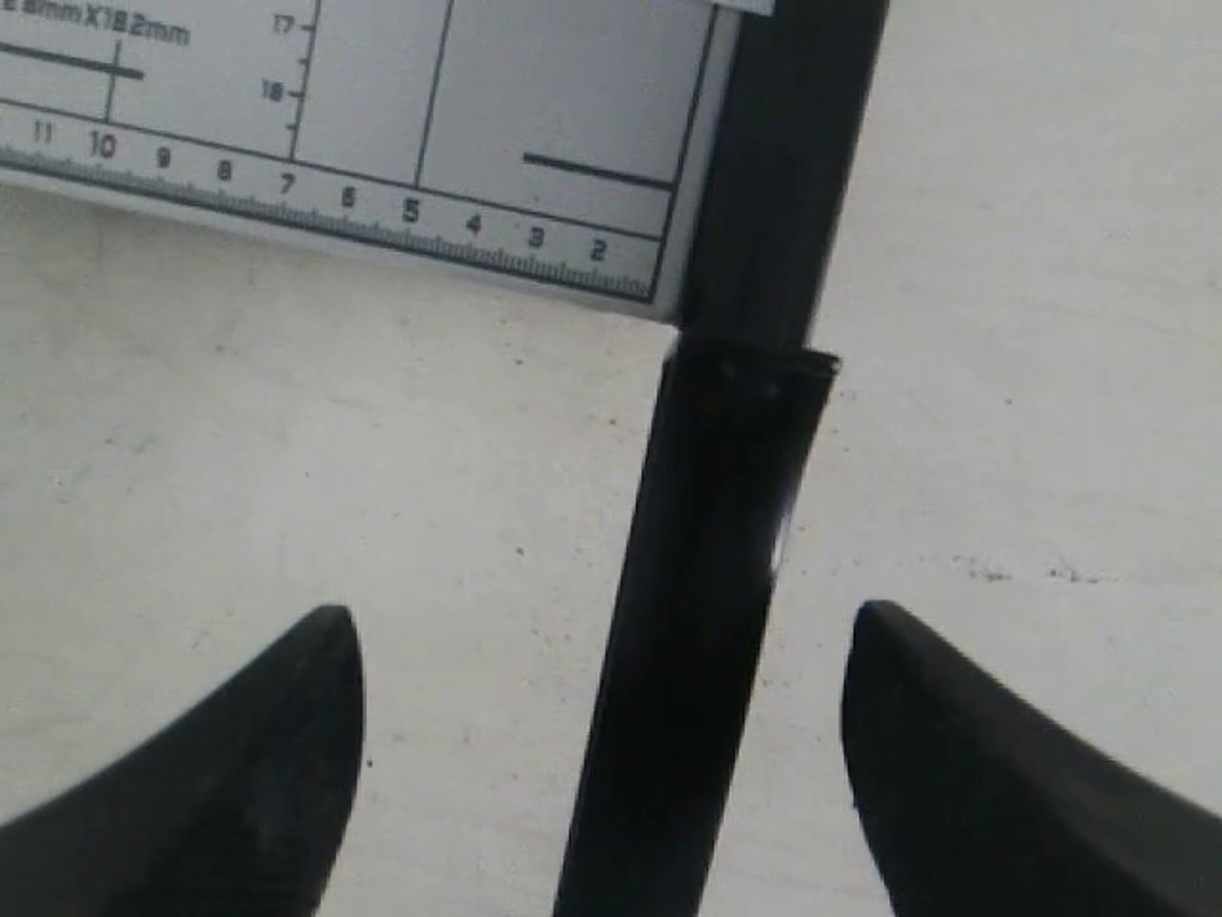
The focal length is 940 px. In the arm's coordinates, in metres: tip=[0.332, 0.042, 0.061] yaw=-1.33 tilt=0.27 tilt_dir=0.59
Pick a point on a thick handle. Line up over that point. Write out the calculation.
Thick handle: at (697, 652)
Going straight down, the gripper lands at: (603, 666)
Error right in the image ≈ 0.012 m
Error up in the image ≈ 0.004 m
Image right, in the arm's axes = (cos(yaw), sin(yaw)) = (cos(-1.33), sin(-1.33)) = (0.238, -0.971)
Image up, in the arm's axes = (-sin(yaw), cos(yaw)) = (0.971, 0.238)
Move = error right · image right + error up · image up = 0.012 · (0.238, -0.971) + 0.004 · (0.971, 0.238) = (0.007, -0.011) m
Goal = tip + move = (0.332, 0.042) + (0.007, -0.011) = (0.339, 0.031) m
Length of the move = √(0.007² + (-0.011)²) = 0.013 m
Lined up before the move (within 0.02 m)? 0.013 < 0.02, so yes
